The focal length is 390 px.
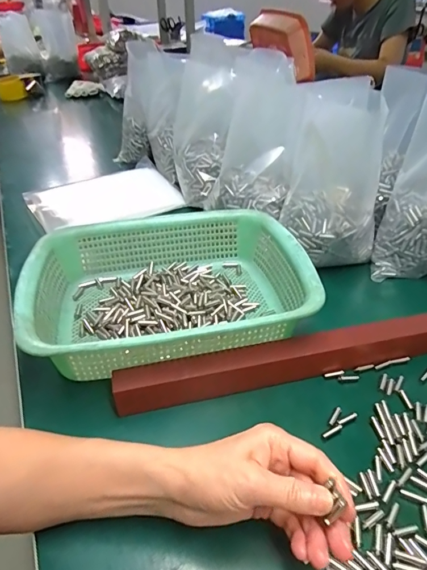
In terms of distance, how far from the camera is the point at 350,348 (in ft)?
1.299

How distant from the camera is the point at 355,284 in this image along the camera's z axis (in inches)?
22.09

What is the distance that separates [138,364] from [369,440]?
0.219 m

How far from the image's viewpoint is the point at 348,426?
0.356 meters

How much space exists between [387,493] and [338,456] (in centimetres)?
4.4

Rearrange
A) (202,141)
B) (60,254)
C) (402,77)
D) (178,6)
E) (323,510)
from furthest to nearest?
(178,6) > (202,141) > (402,77) > (60,254) > (323,510)

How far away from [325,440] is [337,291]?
0.269 m

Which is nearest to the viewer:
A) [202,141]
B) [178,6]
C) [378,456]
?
[378,456]

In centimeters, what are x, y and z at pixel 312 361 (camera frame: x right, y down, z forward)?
(9.9, 7.7, 39.4)

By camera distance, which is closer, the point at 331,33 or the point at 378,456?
the point at 378,456

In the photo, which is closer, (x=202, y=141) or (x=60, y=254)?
(x=60, y=254)

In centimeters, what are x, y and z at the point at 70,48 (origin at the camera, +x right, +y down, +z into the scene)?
(-57.4, -94.9, 158.0)

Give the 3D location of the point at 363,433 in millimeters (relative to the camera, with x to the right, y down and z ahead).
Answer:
(134, 132, 350)

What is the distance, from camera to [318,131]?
491mm

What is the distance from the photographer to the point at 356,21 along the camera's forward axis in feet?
4.521

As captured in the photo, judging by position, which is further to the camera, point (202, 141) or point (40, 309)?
point (202, 141)

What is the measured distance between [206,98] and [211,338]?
0.467 meters

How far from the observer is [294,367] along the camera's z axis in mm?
392

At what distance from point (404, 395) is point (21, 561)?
18.32 inches

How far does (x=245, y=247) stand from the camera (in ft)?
1.771

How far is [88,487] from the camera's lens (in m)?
0.266

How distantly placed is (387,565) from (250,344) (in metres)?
0.197

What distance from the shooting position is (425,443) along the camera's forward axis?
1.119ft
